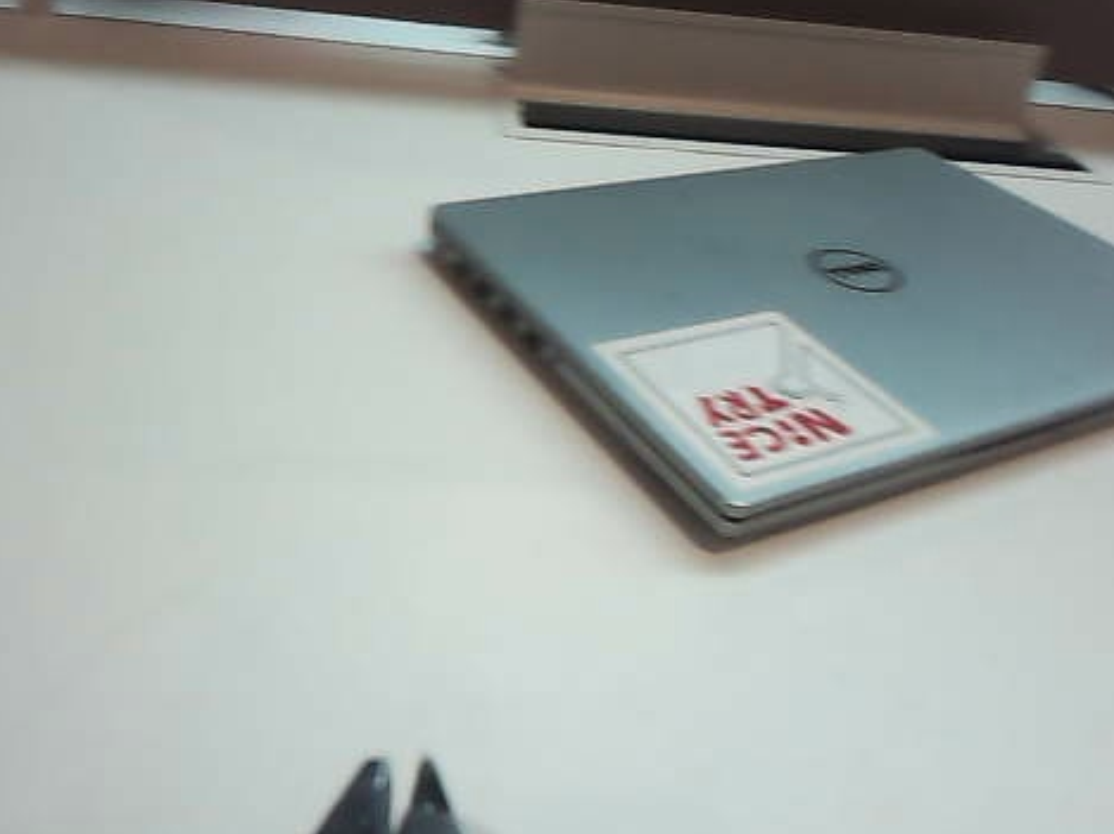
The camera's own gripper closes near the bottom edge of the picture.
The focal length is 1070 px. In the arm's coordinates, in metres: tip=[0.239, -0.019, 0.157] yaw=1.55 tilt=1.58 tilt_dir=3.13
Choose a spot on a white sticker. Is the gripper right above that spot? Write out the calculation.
White sticker: at (751, 390)
Where the gripper would land: below the image
Error right in the image ≈ 0.104 m
Error up in the image ≈ 0.274 m
Image right, in the arm's axes = (cos(yaw), sin(yaw)) = (cos(1.55), sin(1.55)) = (0.021, 1.000)
Image up, in the arm's axes = (-sin(yaw), cos(yaw)) = (-1.000, 0.021)
Move = error right × image right + error up × image up = 0.104 × (0.021, 1.000) + 0.274 × (-1.000, 0.021) = (-0.272, 0.110) m
Goal = tip + move = (0.239, -0.019) + (-0.272, 0.110) = (-0.033, 0.091) m
Length of the move = √((-0.272)² + 0.110²) = 0.293 m
Lined up (within 0.02 m)? 0.293 ≥ 0.02, so no
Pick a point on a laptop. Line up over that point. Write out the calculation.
Laptop: at (830, 333)
Where the gripper would land: below the image
Error right in the image ≈ 0.145 m
Error up in the image ≈ 0.324 m
Image right, in the arm's axes = (cos(yaw), sin(yaw)) = (cos(1.55), sin(1.55)) = (0.021, 1.000)
Image up, in the arm's axes = (-sin(yaw), cos(yaw)) = (-1.000, 0.021)
Move = error right × image right + error up × image up = 0.145 × (0.021, 1.000) + 0.324 × (-1.000, 0.021) = (-0.321, 0.152) m
Goal = tip + move = (0.239, -0.019) + (-0.321, 0.152) = (-0.082, 0.133) m
Length of the move = √((-0.321)² + 0.152²) = 0.355 m
Lined up before the move (within 0.02 m)? 0.355 ≥ 0.02, so no
